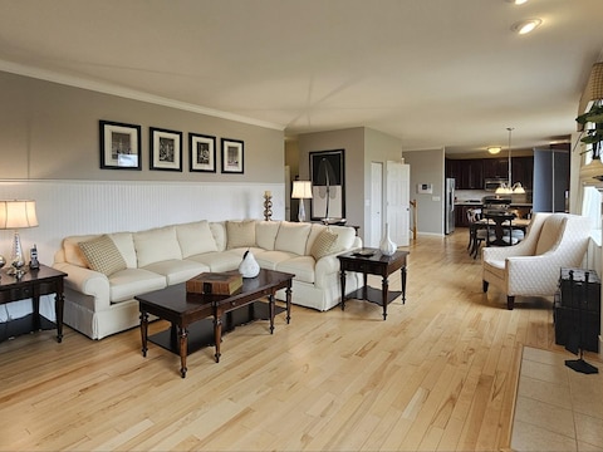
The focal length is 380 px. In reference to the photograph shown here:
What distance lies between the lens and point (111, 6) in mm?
2504

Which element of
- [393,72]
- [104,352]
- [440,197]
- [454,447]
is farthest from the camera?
[440,197]

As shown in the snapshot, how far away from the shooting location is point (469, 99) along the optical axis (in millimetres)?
5004

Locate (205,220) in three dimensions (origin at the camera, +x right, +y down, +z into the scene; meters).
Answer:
(-1.39, -0.08, 5.44)

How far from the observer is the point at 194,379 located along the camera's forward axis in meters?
2.65

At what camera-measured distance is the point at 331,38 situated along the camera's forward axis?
303 cm

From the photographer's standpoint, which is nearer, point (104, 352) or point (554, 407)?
point (554, 407)

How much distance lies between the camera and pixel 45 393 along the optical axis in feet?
8.16

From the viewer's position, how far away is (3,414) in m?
2.25

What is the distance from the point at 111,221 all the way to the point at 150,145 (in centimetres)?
109

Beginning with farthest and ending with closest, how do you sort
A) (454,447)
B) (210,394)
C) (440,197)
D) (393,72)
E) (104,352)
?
(440,197)
(393,72)
(104,352)
(210,394)
(454,447)

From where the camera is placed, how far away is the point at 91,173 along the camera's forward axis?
419 centimetres

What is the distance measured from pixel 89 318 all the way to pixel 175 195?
212 cm

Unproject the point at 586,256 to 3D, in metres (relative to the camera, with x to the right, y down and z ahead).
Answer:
(3.01, 0.33, 3.98)

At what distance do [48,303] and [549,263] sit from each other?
205 inches

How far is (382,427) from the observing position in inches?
83.4

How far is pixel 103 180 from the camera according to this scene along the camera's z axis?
14.1ft

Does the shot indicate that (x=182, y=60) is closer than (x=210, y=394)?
No

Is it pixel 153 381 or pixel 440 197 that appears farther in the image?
pixel 440 197

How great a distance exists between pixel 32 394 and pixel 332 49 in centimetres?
344

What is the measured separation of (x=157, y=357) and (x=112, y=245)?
4.64 ft

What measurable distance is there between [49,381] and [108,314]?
781mm

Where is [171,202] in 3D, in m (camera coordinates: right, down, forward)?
(-1.74, -0.31, 5.01)
